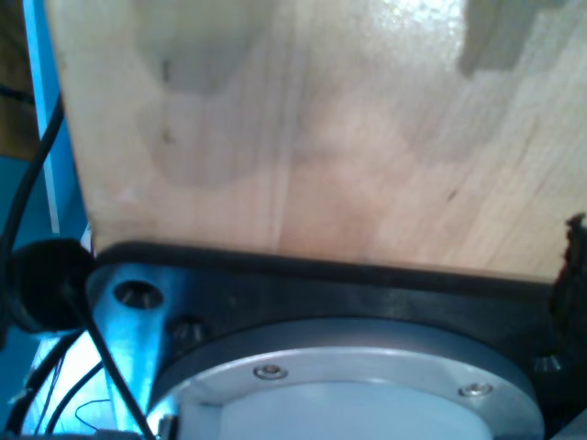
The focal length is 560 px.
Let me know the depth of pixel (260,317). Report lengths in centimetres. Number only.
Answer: 14.3
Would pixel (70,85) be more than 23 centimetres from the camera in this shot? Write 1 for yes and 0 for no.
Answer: 0
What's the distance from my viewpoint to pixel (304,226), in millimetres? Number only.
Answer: 128
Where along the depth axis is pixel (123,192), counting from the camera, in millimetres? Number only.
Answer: 121
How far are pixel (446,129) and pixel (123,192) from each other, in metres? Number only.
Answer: 0.068
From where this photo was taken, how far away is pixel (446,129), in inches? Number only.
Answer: 4.2
